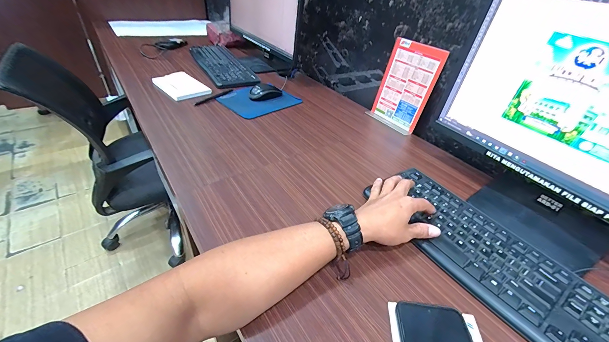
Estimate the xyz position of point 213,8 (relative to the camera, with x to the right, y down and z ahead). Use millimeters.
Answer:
(-603, -1081, 1736)

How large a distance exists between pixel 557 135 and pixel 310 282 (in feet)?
1.477

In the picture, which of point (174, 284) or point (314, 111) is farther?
point (314, 111)

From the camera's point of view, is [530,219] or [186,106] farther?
[186,106]

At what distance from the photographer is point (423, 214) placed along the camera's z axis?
0.443 metres

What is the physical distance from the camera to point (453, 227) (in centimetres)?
42.6

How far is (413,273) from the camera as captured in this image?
375mm

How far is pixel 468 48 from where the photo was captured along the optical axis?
491mm

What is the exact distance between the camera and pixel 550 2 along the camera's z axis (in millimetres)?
387

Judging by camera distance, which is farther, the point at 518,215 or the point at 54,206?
the point at 54,206

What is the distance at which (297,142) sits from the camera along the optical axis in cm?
62.1

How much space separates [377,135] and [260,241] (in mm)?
507

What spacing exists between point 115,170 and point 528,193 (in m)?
1.102

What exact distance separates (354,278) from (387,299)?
48 mm

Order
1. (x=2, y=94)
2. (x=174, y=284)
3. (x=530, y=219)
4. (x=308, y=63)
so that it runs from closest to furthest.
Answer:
(x=174, y=284) < (x=530, y=219) < (x=308, y=63) < (x=2, y=94)

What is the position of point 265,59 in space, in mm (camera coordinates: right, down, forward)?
(-161, -466, 1088)

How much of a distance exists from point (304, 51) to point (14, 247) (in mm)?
1561

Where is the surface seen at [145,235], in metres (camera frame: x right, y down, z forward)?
(-0.777, 0.313, 1.272)

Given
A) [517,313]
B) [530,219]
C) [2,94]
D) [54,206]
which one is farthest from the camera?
[54,206]

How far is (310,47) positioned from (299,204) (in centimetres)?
73.5

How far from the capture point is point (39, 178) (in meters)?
1.587

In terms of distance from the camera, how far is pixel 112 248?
1197 millimetres

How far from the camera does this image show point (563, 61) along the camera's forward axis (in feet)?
1.278
